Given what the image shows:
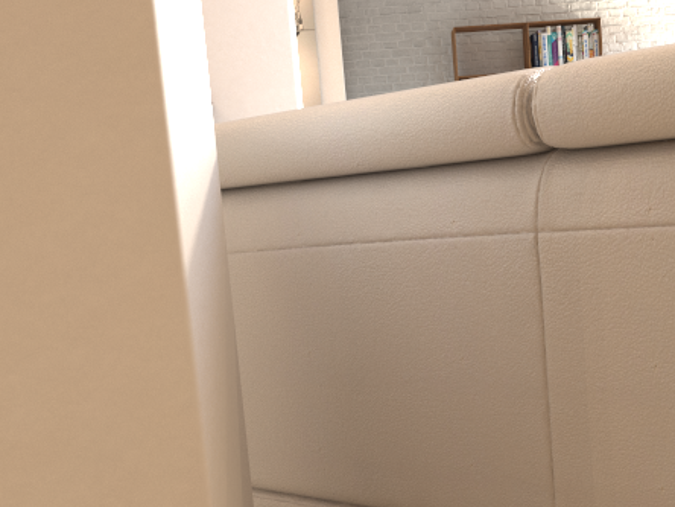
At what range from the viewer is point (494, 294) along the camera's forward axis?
155cm

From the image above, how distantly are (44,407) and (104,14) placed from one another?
0.39 m

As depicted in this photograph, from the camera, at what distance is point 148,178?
136 cm

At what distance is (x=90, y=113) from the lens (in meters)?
1.36

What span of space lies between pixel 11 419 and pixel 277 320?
1.90 ft

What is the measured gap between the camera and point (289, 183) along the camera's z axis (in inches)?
75.2

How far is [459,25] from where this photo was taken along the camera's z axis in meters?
12.6

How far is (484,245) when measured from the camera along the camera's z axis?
1563 millimetres

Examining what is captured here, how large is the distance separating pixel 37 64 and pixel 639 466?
74 centimetres

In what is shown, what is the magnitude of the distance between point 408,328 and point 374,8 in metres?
11.1

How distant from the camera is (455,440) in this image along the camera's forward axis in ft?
5.34

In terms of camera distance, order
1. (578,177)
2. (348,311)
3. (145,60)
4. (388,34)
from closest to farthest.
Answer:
(145,60) < (578,177) < (348,311) < (388,34)

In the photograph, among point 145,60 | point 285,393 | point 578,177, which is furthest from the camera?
point 285,393

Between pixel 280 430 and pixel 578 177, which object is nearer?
pixel 578 177

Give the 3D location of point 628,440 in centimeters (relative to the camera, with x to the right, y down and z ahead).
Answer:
(32, 20, 141)

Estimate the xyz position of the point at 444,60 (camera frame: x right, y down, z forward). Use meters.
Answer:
(1.00, -1.75, 12.56)

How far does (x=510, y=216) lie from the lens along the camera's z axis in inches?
60.3

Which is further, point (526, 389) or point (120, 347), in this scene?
point (526, 389)

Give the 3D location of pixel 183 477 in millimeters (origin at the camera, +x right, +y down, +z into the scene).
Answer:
(-160, 231, 1371)

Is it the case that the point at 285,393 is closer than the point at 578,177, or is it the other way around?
the point at 578,177

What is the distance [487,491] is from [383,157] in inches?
17.0

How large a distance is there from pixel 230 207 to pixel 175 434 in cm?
66

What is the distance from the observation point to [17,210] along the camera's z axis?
137cm
